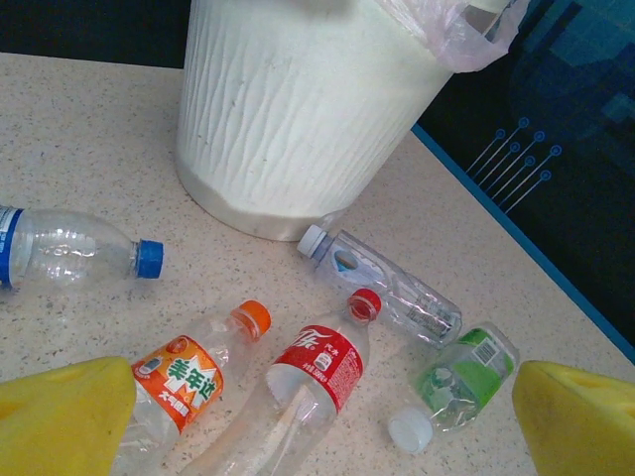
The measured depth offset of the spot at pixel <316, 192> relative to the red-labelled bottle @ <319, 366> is 9.8cm.
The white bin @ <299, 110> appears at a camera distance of 29.8cm.
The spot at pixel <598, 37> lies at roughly 56.6cm from the camera.
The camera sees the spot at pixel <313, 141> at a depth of 32.0cm.
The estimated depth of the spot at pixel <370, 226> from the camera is 51.0cm.
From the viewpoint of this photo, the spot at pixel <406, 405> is 35.4cm away.
